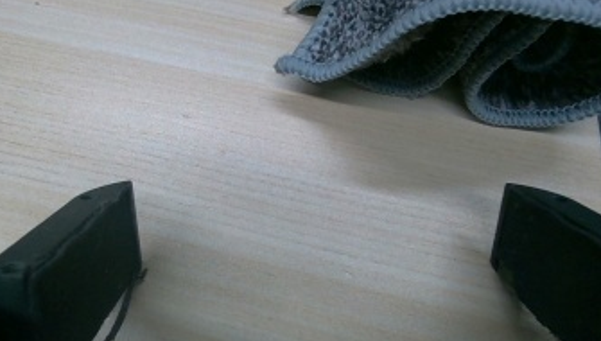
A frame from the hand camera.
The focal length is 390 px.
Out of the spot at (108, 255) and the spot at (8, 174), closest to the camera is the spot at (108, 255).
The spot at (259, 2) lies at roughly 143 millimeters from the camera.
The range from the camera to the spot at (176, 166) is 109 millimeters.
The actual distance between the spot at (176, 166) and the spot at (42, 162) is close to 39 millimeters.
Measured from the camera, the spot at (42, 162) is 107 millimeters away.
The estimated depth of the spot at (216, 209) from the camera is 103 millimeters.
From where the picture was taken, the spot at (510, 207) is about 82 millimeters away.
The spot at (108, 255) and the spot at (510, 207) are 79 millimeters apart.
